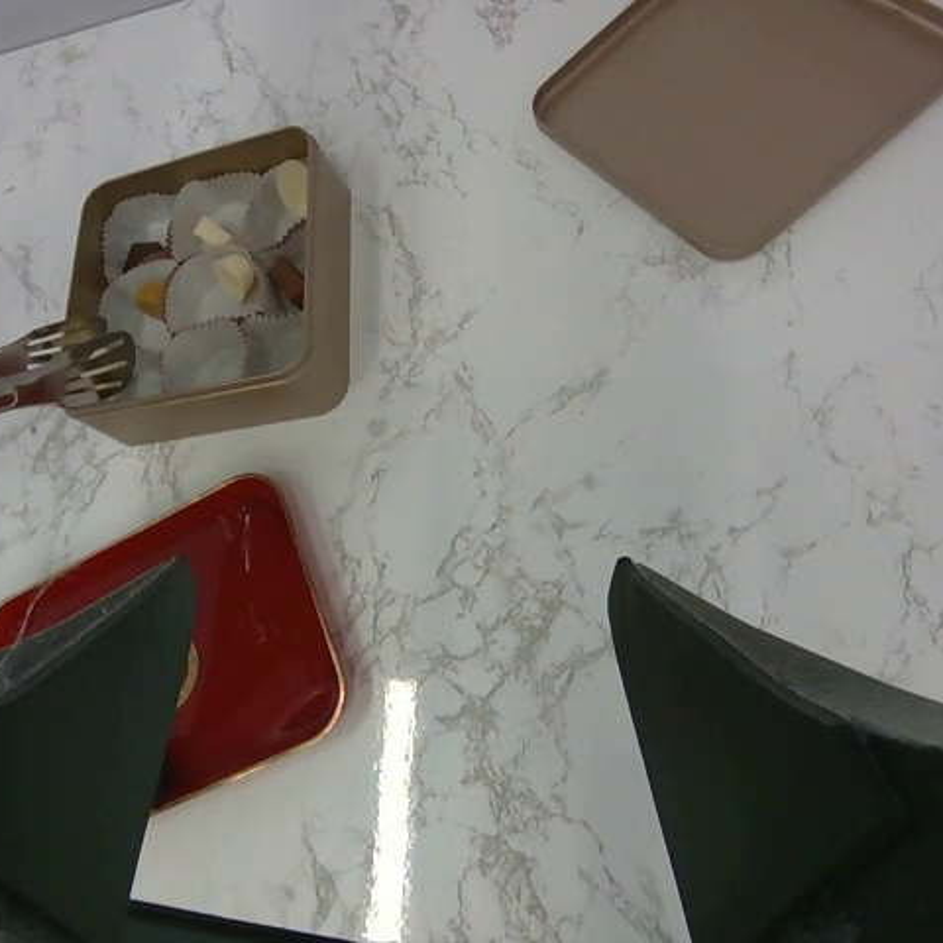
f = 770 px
Is the tan box seen at x=307, y=388 at a distance of at most 47 centimeters from the gripper's fingertips, in a straight line?
yes
what move in the camera's directions, left/right, up/down and forward/back, gets the glossy red rectangular tray seen at x=264, y=688 to where the tan box seen at x=307, y=388 is?
right by 2.3 centimeters, up by 17.6 centimeters and forward by 1.7 centimeters
